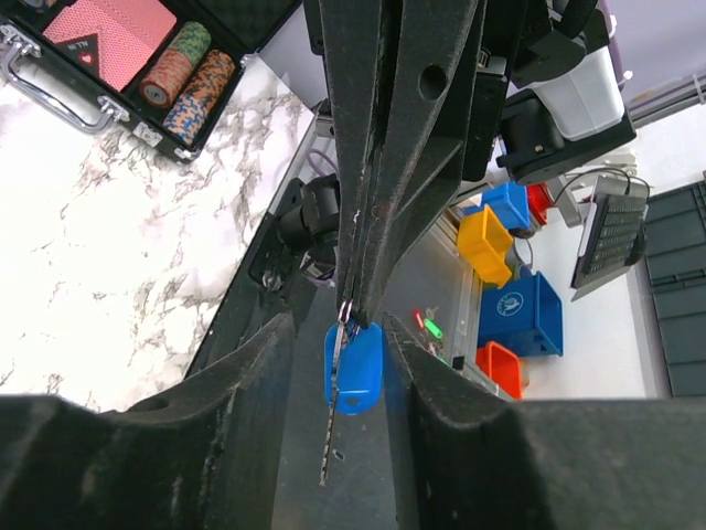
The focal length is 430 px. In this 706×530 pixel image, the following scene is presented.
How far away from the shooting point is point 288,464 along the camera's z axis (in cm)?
56.4

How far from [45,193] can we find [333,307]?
408 mm

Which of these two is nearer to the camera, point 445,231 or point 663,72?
point 663,72

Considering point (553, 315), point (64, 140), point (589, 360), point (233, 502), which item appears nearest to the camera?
point (233, 502)

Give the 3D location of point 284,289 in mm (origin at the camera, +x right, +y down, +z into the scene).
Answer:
(-105, 28, 630)

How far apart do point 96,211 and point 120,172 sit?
0.192 feet

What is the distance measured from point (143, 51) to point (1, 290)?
0.324m

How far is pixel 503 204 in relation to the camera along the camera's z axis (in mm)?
1081

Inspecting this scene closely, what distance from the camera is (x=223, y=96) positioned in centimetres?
59.8

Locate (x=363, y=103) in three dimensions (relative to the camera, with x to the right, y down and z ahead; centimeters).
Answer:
(0.2, -5.1, 13.2)

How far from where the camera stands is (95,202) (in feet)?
1.548

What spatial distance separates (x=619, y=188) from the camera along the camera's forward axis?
0.701 metres

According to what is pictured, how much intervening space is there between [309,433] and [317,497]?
0.275 feet

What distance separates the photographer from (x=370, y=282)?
0.476ft

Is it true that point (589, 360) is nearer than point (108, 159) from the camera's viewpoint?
No

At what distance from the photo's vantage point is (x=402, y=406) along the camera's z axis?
3.53 inches

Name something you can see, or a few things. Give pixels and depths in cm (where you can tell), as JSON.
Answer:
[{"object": "thin metal blade", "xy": [328, 436]}, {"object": "small keyring", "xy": [345, 313]}, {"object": "keys", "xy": [355, 364], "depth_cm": 16.2}]

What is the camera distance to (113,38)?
503 mm
